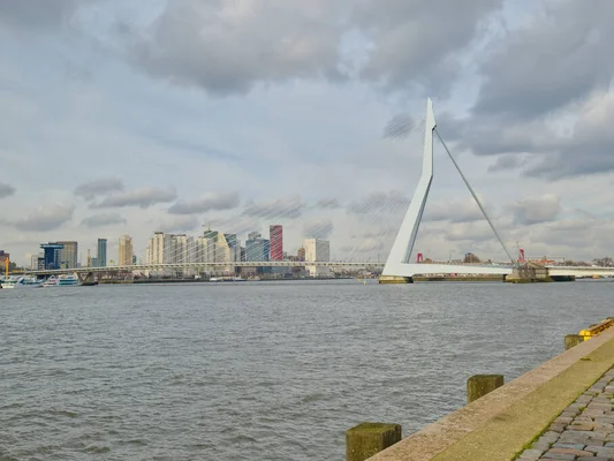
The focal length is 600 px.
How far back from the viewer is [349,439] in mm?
4553

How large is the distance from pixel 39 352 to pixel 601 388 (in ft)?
57.2

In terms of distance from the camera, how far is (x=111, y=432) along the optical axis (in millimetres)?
9174

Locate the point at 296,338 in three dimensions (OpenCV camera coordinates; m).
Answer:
(-0.37, 3.80, 20.95)

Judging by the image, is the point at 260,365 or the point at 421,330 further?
the point at 421,330

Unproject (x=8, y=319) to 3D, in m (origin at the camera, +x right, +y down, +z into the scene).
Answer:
(-17.22, 5.16, 34.23)

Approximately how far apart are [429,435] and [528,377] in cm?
317

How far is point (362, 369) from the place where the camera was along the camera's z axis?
13.9 metres

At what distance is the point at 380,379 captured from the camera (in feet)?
41.4

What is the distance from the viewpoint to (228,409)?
10.3 metres

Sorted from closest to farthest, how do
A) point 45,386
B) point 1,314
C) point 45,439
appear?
point 45,439, point 45,386, point 1,314

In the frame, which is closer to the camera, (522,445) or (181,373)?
(522,445)

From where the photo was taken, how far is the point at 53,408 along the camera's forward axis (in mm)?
10835

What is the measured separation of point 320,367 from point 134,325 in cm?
1645

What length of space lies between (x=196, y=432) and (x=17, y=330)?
21.9 metres

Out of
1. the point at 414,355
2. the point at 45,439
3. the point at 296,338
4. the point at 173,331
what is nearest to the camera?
the point at 45,439

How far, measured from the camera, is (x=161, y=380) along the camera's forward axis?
1322 centimetres

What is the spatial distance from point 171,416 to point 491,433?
6549mm

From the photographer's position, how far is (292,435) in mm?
8686

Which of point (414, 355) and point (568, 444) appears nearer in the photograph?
point (568, 444)

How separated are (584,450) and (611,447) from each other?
0.26 meters

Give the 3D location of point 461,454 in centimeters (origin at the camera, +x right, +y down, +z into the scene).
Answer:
(109, 159, 422)

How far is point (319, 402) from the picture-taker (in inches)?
416
